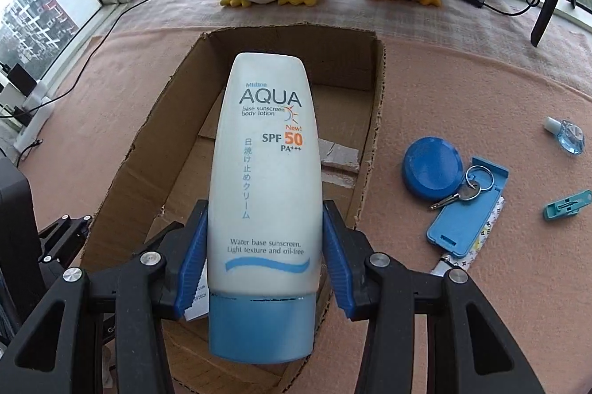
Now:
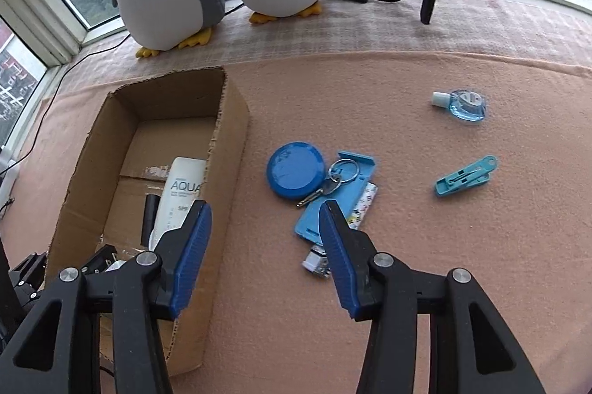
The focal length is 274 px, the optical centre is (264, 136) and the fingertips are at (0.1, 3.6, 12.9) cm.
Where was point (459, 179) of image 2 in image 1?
[565, 207]
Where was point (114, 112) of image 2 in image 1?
[206, 58]
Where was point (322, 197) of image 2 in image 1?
[458, 203]
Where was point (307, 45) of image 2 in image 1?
[430, 34]
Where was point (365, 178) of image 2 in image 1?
[500, 190]
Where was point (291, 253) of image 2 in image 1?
[418, 260]
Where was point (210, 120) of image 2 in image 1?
[327, 90]
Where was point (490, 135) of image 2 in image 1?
[582, 171]
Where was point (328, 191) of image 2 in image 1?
[467, 197]
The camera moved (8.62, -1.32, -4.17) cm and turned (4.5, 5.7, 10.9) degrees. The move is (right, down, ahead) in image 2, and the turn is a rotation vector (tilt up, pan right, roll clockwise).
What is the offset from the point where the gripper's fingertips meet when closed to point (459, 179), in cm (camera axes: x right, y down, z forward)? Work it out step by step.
Match in image 1: (565, 207)
Lens distortion: too large to triangulate
Estimated depth ≈ 17.2 cm
Right of the camera ≈ 15.1 cm
Down from the camera ≈ 3.4 cm
From the fingertips = (right, down, depth) − fingertips = (15.1, 3.4, 17.2) − (0.1, 3.6, 12.9) = (15.0, -0.2, 4.3) cm
Is that point where the fingertips would close? no
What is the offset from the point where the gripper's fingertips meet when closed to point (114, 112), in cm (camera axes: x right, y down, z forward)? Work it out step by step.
Match in image 1: (206, 58)
Lens distortion: too large to triangulate
Estimated depth ≈ 29.5 cm
Right of the camera ≈ -18.1 cm
Down from the camera ≈ -2.8 cm
From the fingertips = (right, down, depth) − fingertips = (-18.1, -2.8, 29.5) − (0.1, 3.6, 12.9) = (-18.2, -6.4, 16.6) cm
Is that point where the fingertips would close? no
